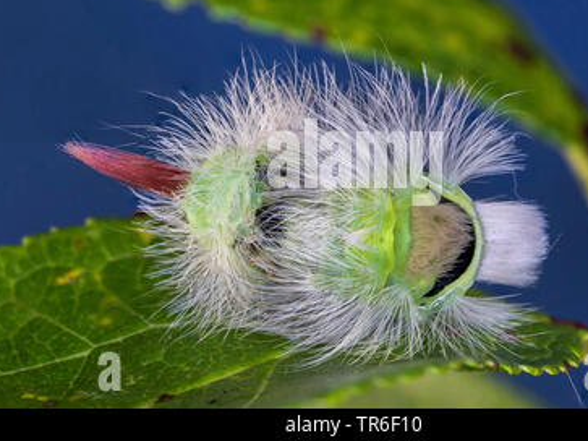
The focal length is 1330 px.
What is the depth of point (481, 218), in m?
0.088
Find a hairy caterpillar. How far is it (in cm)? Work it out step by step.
Pixel: (334, 213)
Edges: (65, 148), (545, 252)
Size in pixels = sqrt((545 - 65)^2 + (252 - 148)^2) = 491 px
Physical size ≈ 3.2 cm
Depth = focal length * physical size / size in pixels = 1330 * 3.2 / 491 = 8.7 cm
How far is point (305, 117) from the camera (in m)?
0.088
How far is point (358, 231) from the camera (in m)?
0.083
